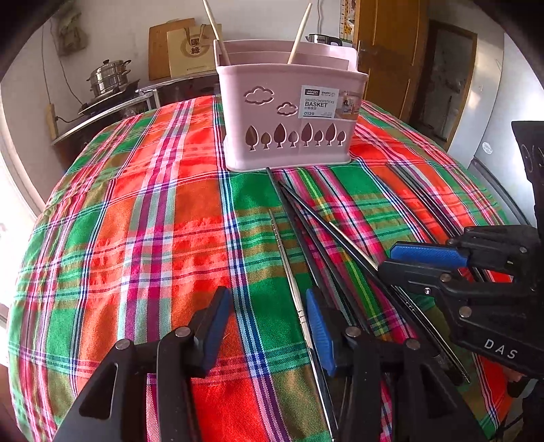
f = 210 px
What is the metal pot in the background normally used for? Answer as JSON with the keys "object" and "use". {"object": "metal pot", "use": "cooking food"}
How long would a straight line from the thin metal chopstick near (289, 272) to the surface at (226, 298) be? About 46mm.
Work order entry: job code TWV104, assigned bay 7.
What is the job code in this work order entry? The job code is TWV104.
Looking at this photo, is the surface at (296, 293) farther from the camera than the surface at (165, 87)? (yes/no) No.
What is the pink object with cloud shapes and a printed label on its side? It is a plastic basket.
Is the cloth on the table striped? Yes, it is striped.
